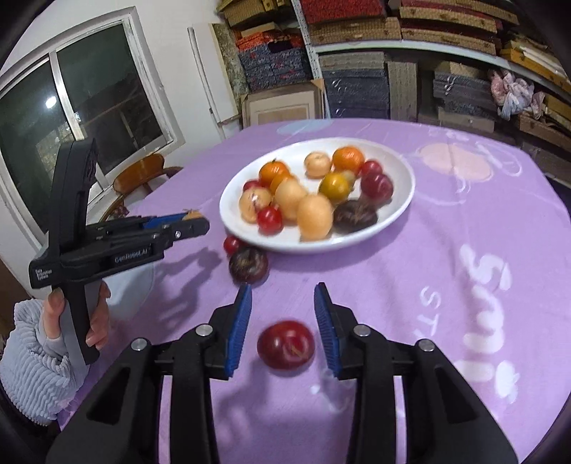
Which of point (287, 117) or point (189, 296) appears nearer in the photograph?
point (189, 296)

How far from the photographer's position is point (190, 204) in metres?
0.39

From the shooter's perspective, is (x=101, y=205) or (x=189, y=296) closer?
(x=189, y=296)

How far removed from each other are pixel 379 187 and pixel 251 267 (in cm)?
16.4

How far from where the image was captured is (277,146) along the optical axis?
501mm

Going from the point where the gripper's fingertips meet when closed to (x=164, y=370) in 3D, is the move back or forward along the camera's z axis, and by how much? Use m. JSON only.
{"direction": "back", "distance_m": 0.069}

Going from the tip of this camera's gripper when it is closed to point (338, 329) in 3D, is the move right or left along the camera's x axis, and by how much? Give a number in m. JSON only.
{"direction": "right", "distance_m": 0.021}

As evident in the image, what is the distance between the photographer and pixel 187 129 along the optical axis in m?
1.25

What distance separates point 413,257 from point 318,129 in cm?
46.3

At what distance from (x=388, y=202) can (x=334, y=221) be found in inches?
3.17

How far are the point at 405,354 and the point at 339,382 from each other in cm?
9.3

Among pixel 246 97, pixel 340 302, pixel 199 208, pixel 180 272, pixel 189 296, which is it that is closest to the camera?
pixel 340 302

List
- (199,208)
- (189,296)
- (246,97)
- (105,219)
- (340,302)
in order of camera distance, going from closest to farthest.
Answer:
(340,302) → (189,296) → (199,208) → (105,219) → (246,97)

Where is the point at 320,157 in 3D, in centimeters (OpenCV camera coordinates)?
(5.6, -11.5, 30.9)

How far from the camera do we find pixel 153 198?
487 mm

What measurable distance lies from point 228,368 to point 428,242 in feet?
0.74

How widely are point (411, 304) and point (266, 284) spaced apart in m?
0.14

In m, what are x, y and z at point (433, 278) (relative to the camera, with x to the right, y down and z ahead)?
(0.143, 0.041, 0.169)

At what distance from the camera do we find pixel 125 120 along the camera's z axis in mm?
1102

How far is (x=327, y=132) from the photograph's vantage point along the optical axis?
1.659ft

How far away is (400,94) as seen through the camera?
909mm

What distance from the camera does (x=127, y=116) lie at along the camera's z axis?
1099mm

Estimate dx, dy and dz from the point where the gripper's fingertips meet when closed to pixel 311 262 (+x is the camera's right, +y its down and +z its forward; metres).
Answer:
(0.029, -0.009, 0.095)

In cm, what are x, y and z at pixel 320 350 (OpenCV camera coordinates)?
(3.0, 9.2, 15.6)

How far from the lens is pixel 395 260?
0.645 ft

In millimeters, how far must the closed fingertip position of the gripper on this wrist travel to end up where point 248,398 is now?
97

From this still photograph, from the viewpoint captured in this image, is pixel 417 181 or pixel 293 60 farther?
pixel 293 60
